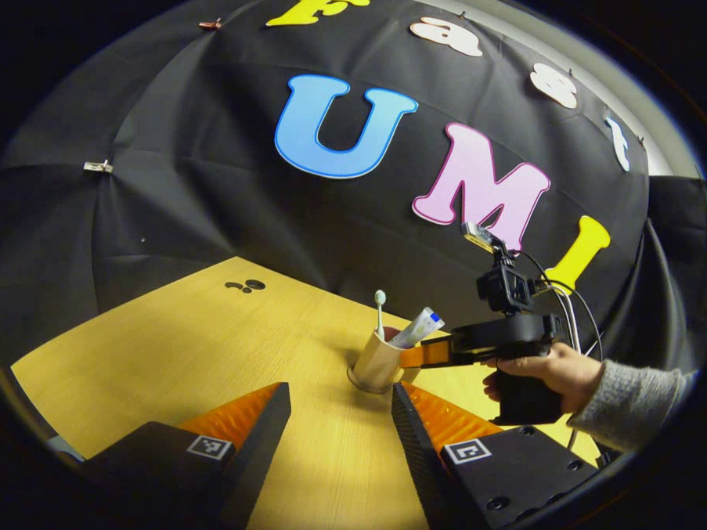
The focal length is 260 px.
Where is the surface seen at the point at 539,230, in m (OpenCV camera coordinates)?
(0.546, -0.121, 0.585)

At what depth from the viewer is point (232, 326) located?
40.8 cm

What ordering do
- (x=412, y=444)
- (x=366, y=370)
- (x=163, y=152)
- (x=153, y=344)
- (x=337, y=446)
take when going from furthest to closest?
1. (x=163, y=152)
2. (x=366, y=370)
3. (x=153, y=344)
4. (x=337, y=446)
5. (x=412, y=444)

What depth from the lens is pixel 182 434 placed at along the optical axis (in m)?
0.060

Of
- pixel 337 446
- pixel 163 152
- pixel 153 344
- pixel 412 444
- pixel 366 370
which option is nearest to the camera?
pixel 412 444

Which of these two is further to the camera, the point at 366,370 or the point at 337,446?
the point at 366,370

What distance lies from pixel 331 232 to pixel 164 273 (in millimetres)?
512

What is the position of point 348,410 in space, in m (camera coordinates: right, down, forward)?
(-0.006, 0.243, 0.312)

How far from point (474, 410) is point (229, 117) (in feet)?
3.279

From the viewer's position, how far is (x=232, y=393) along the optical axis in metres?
0.262

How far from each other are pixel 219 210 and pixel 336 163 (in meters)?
0.353

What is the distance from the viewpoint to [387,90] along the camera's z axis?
0.483 m

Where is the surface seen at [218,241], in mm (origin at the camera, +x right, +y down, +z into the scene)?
(-398, -83, 660)

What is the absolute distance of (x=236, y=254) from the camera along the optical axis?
2.326ft

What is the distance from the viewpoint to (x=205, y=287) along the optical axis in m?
0.489

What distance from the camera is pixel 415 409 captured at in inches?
4.30

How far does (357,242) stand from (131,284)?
65.3cm

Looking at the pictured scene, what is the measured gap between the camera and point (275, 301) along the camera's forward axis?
575mm

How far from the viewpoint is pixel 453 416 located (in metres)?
0.097

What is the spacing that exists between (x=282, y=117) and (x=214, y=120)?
205 millimetres

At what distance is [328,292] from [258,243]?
268 mm

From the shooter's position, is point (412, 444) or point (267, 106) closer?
point (412, 444)

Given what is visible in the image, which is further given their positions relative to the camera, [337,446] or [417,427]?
[337,446]
